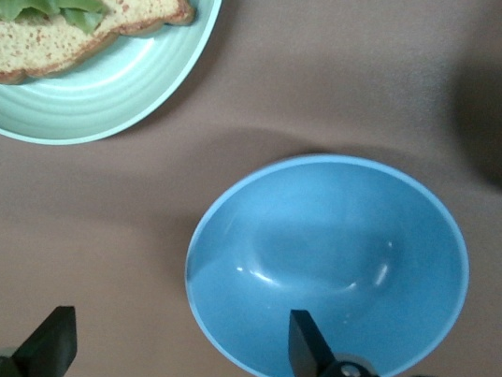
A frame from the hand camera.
**Suppose you drive the end effector forward by 11 cm. Would you still come up short of the pale-green plate located at [100, 98]? Return a boolean.**
False

**Suppose you drive the end effector forward by 10 cm. Would you still come up short of the blue bowl located at [338, 238]? Return a boolean.**
False

**What's the horizontal offset of the blue bowl located at [338, 238] from the tool tip in this view (centimeters)? Just the number. Use signs: + is right.**
9.3

**left or right of the gripper, the pale-green plate located at [100, 98]?**
left

